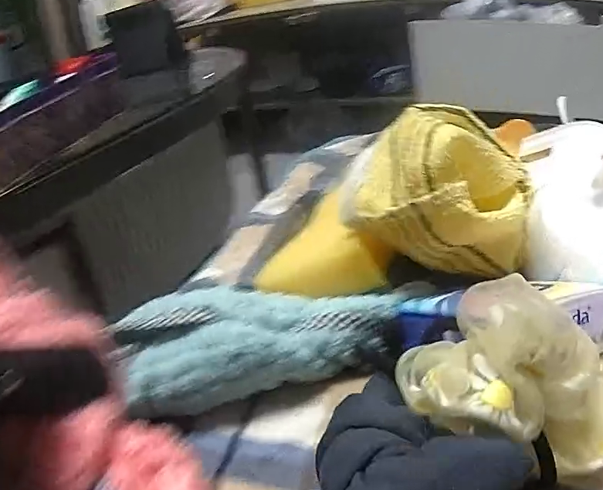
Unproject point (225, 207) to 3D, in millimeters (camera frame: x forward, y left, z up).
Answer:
(789, 106, 53)

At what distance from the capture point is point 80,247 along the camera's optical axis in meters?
0.571

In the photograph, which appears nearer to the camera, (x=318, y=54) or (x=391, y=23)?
(x=391, y=23)

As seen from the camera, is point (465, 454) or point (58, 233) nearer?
point (465, 454)

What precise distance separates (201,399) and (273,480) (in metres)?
0.045

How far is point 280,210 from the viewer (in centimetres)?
39.6

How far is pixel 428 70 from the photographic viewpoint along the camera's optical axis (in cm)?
124.5

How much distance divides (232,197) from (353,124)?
99.6 cm

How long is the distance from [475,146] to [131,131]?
381 millimetres

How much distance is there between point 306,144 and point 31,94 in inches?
52.60

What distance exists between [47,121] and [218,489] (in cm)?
39.1

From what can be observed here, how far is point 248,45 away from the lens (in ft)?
5.298

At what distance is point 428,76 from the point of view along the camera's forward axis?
4.108 ft

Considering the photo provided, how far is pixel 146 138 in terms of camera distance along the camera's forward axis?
530mm

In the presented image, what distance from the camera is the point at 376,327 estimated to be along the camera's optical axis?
0.740 ft

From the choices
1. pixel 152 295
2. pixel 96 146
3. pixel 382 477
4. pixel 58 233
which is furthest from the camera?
pixel 152 295

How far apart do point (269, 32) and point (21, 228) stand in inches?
49.79

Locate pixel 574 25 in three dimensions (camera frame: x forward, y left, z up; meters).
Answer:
(1.033, -0.535, 0.485)

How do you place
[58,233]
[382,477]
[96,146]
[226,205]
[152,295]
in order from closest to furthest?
[382,477] < [96,146] < [58,233] < [152,295] < [226,205]

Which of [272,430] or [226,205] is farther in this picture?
[226,205]

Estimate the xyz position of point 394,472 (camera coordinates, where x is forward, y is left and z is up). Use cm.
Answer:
(10.3, -1.8, -4.4)

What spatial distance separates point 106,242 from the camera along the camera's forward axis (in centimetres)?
59.0

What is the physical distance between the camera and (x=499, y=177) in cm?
23.2
